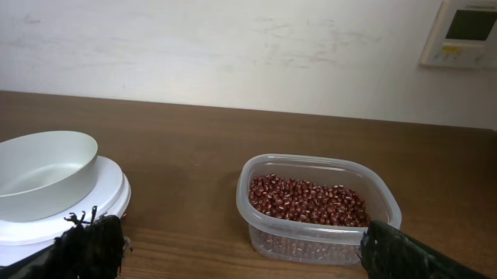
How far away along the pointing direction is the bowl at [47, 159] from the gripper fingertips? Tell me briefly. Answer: About 20.3 centimetres, forward only.
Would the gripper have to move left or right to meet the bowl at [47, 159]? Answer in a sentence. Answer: Pretty sure it's left.
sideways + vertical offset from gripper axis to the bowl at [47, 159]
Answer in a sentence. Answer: You'd move 25.3 centimetres left and 8.4 centimetres down.
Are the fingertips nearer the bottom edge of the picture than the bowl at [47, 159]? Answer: Yes.
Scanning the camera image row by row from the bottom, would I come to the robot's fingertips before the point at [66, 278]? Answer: No.
